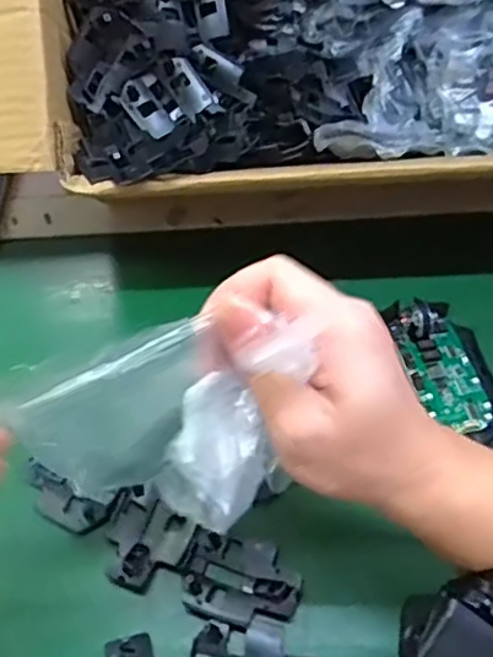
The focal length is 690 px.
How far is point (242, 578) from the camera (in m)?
0.390
